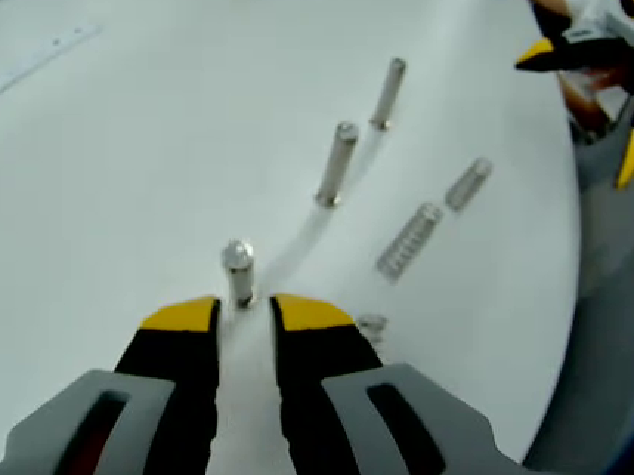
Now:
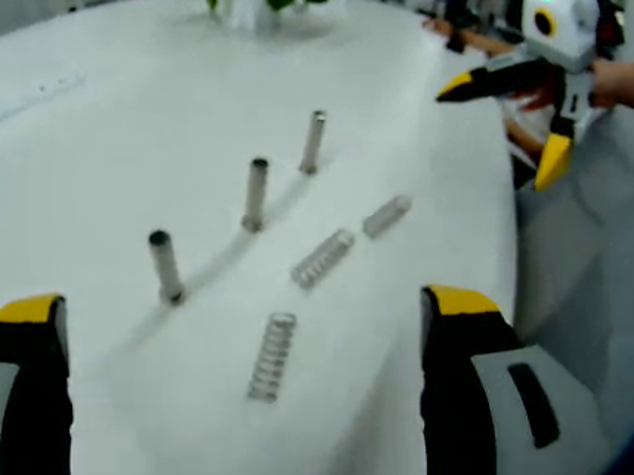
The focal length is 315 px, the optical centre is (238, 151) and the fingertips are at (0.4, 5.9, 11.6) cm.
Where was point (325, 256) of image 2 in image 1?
[412, 237]
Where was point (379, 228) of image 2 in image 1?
[461, 199]
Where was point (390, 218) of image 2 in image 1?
[471, 186]
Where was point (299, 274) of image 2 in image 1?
[385, 261]
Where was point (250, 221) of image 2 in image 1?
[324, 195]
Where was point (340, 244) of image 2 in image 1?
[427, 222]
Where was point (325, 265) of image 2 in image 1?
[413, 248]
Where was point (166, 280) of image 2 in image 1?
[237, 286]
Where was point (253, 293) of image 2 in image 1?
[336, 286]
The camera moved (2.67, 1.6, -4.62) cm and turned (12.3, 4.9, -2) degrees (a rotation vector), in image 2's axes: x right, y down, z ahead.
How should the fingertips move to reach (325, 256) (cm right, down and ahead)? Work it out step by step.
In image 1: (412, 237)
Lens distortion: too large to triangulate
Depth ~ 19.6 cm
Right of the camera ~ 5.8 cm
Down from the camera ~ 7.0 cm
Offset = (right, down, depth) - fingertips = (5.8, 7.0, 19.6) - (0.4, 5.9, 11.6) = (5.4, 1.1, 8.0) cm
Is that point where the fingertips would close? no
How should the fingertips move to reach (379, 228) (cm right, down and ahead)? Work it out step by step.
In image 1: (461, 199)
Lens distortion: too large to triangulate
Depth ~ 21.8 cm
Right of the camera ~ 10.7 cm
Down from the camera ~ 5.9 cm
Offset = (right, down, depth) - fingertips = (10.7, 5.9, 21.8) - (0.4, 5.9, 11.6) = (10.3, 0.0, 10.2) cm
Is that point where the fingertips would close? no
